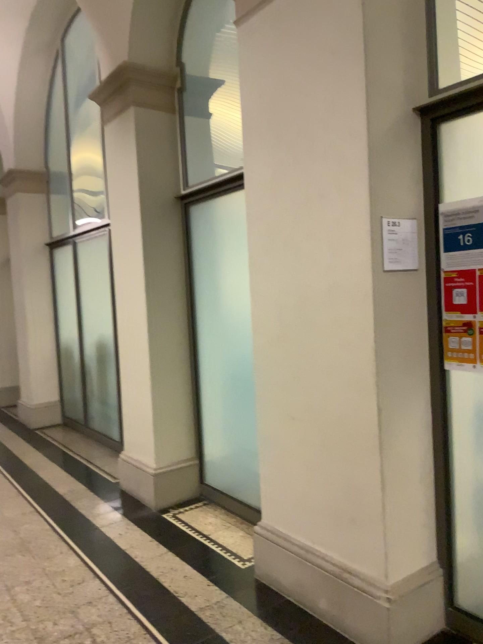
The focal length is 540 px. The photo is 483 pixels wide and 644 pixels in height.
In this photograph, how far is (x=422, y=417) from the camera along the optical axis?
7.27 ft

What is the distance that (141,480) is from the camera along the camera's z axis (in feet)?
12.7

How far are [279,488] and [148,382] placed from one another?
4.85 feet

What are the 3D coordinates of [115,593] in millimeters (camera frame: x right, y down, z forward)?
(-622, 1391, 2674)

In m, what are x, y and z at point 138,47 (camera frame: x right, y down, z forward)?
(-0.72, -1.88, 3.77)

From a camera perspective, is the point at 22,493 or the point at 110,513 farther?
the point at 22,493

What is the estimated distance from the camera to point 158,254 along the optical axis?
12.6ft

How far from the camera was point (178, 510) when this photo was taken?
3697 millimetres

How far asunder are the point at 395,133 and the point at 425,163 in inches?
7.1

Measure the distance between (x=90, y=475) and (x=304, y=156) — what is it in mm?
3285

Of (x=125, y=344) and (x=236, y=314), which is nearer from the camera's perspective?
(x=236, y=314)

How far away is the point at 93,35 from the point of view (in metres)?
3.89

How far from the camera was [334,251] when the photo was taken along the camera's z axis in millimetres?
2246

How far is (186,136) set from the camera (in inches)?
153

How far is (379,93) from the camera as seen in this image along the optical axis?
210 cm

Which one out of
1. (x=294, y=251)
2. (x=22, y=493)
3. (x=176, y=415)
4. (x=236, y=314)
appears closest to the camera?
(x=294, y=251)

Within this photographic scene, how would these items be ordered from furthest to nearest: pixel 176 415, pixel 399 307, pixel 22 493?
pixel 22 493, pixel 176 415, pixel 399 307

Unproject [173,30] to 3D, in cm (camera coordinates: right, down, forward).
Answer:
(-47, -200, 377)

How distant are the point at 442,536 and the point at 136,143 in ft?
10.2

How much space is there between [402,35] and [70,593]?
301cm

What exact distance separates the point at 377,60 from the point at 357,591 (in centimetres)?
213

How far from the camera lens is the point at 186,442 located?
392cm

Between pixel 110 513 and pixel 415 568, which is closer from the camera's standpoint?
pixel 415 568
